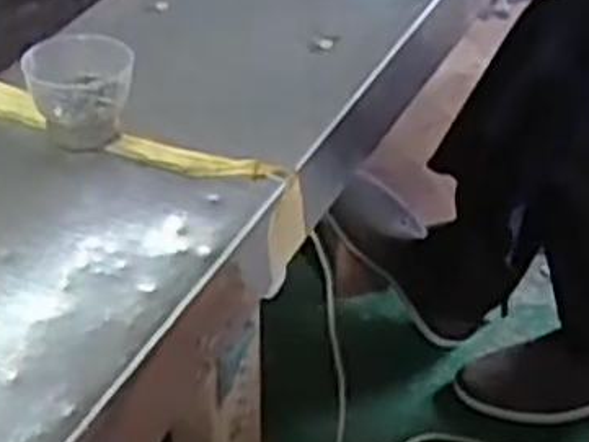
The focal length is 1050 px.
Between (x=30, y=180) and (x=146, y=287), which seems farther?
(x=30, y=180)

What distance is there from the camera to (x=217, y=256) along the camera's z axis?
20.85 inches

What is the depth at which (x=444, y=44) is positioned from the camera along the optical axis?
0.743m

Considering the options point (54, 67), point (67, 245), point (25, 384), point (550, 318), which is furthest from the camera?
point (550, 318)

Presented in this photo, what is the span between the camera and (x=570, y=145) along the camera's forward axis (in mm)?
1050

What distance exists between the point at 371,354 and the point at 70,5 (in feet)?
2.196

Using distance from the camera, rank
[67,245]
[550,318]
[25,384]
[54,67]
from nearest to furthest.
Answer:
[25,384] → [67,245] → [54,67] → [550,318]

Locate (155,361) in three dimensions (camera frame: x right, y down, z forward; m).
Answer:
(-0.065, 0.065, 0.490)

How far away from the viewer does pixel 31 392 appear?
1.529ft

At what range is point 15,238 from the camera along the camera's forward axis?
54.0cm

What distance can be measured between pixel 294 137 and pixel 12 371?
53.1cm

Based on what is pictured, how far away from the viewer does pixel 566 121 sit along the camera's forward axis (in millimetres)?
1043

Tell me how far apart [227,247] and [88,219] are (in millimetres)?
81

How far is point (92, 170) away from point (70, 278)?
0.089m

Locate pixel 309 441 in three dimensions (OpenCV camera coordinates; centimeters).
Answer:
(1.4, 25.3, 124.1)

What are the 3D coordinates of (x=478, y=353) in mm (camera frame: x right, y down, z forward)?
(227, 164, 1358)

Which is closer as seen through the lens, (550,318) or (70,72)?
(70,72)

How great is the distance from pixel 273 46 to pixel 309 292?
1.932ft

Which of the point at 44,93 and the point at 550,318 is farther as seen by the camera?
the point at 550,318

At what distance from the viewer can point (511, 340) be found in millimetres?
1361

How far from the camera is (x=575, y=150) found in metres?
1.045

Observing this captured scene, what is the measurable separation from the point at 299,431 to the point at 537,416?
0.920ft

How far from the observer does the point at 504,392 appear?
1.297 metres
